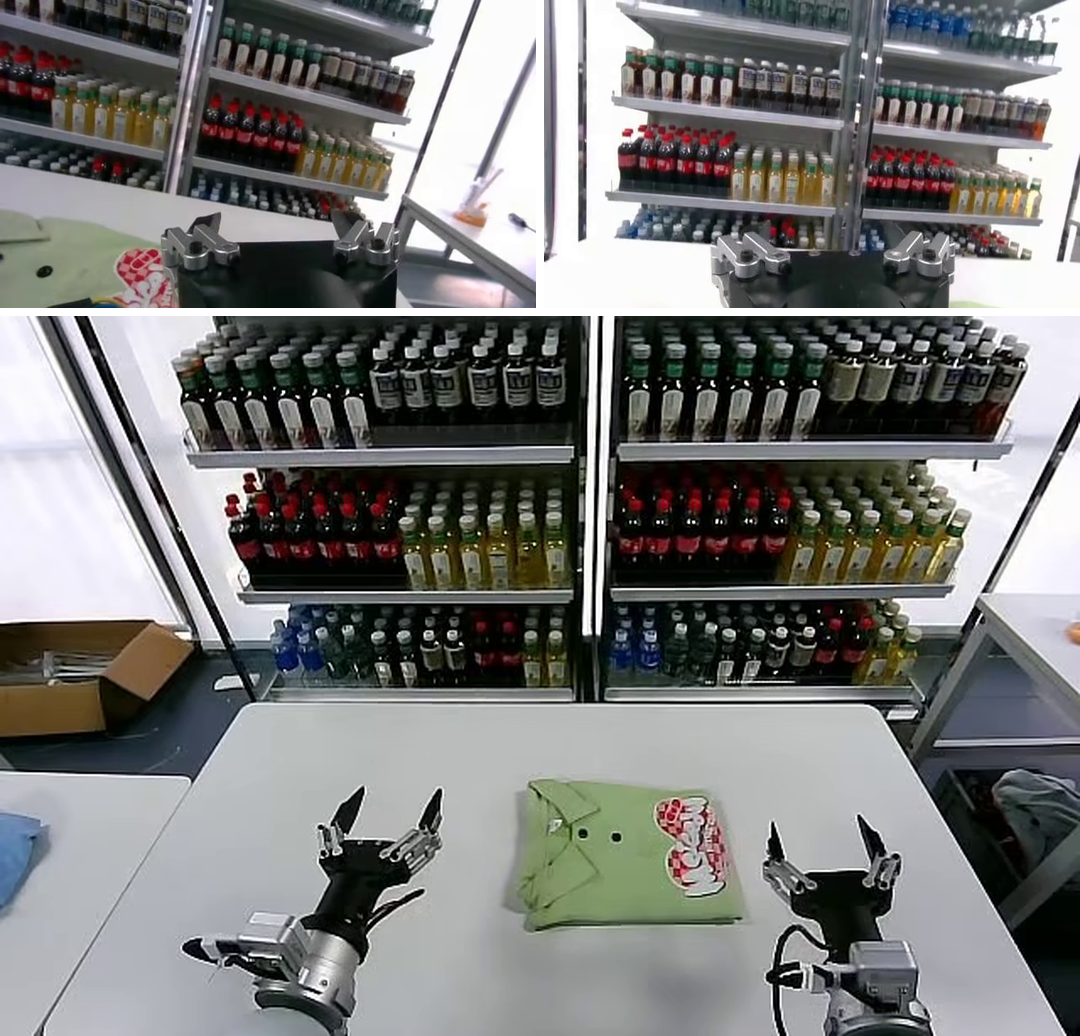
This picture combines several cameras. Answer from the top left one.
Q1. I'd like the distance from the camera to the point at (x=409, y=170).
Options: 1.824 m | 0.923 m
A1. 1.824 m

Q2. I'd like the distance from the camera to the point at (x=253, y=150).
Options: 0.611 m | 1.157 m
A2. 1.157 m

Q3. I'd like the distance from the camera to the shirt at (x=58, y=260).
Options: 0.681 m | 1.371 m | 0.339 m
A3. 0.339 m

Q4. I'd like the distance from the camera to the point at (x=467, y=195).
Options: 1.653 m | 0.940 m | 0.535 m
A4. 0.940 m

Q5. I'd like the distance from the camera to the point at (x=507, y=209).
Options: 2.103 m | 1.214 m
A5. 2.103 m

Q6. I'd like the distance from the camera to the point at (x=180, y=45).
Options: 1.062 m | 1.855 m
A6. 1.062 m

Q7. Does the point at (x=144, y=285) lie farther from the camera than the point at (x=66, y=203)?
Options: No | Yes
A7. No

